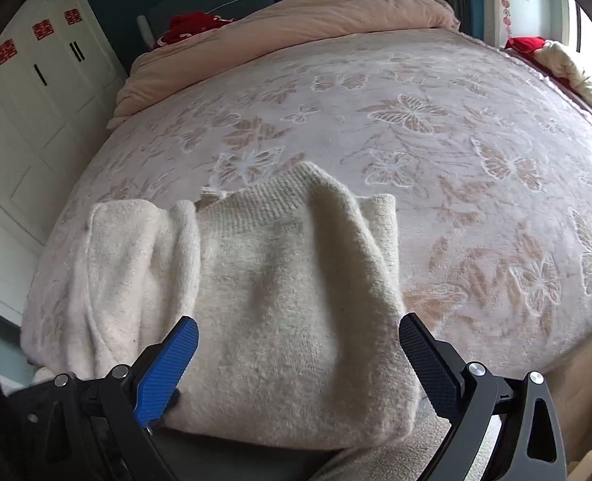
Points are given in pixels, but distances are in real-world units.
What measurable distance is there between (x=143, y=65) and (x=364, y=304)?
1.476 meters

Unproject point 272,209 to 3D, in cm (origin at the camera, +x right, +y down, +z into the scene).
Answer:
(-2.2, -2.9, 23.5)

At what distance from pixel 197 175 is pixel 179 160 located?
0.314ft

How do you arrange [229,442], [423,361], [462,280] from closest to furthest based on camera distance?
[423,361]
[229,442]
[462,280]

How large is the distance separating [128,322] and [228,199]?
16.4 centimetres

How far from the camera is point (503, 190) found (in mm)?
209

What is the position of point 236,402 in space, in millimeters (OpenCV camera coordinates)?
(-42, 111, 141)

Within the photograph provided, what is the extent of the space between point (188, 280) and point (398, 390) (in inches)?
7.15

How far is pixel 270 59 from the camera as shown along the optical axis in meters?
0.707

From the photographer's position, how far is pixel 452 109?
0.318m

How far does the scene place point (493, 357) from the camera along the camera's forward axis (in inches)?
5.28

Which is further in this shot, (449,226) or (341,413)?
(449,226)

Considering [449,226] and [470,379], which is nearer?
[470,379]

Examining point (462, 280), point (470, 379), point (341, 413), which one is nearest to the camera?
point (470, 379)

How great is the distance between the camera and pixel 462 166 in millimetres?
243

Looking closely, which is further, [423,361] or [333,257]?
[333,257]

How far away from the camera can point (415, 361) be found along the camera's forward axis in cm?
8.6

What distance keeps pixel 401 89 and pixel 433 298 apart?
410 millimetres

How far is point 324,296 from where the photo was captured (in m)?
0.168

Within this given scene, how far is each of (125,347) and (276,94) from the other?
0.524 m

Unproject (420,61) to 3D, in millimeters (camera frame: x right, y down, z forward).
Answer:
(332, -487, 476)

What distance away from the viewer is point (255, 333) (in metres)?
0.165

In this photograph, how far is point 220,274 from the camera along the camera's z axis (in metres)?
0.208
